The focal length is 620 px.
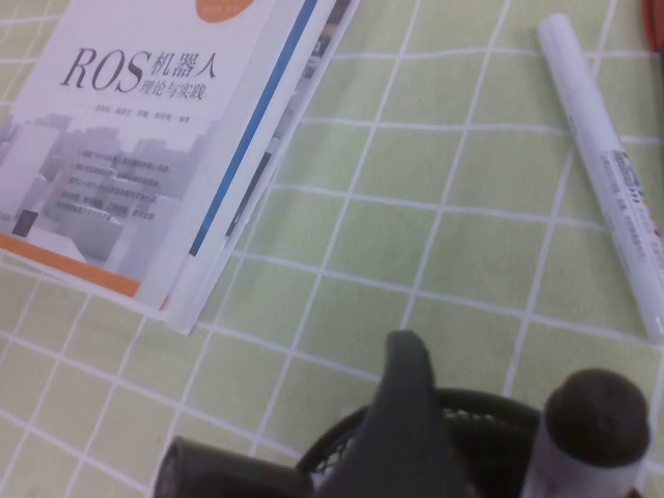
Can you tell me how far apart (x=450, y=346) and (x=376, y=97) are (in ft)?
0.448

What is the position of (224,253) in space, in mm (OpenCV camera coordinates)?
(-51, -1, 321)

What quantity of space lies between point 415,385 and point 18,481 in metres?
0.309

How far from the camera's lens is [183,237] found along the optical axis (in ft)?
1.001

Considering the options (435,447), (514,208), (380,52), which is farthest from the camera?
(380,52)

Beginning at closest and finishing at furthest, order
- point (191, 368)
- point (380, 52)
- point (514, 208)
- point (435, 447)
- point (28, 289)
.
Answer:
point (435, 447) < point (514, 208) < point (191, 368) < point (380, 52) < point (28, 289)

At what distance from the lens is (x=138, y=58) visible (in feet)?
1.197

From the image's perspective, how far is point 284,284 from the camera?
298 millimetres

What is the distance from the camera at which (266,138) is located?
1.083ft

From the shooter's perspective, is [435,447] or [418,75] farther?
[418,75]

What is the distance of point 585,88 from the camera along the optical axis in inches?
9.89

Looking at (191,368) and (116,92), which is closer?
(191,368)

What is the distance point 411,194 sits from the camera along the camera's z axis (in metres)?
0.284

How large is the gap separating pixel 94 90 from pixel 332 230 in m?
0.180

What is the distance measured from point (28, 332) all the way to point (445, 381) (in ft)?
0.837

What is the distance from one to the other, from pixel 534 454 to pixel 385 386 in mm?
35

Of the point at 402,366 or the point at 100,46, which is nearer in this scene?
the point at 402,366

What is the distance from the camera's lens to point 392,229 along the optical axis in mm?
281

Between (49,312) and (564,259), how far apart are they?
0.938ft

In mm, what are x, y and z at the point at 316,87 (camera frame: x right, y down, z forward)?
(-4, -91, 338)

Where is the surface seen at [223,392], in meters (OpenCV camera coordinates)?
(-0.046, 0.063, 0.290)

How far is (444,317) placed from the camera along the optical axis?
0.254 metres

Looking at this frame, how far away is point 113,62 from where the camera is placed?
14.76 inches
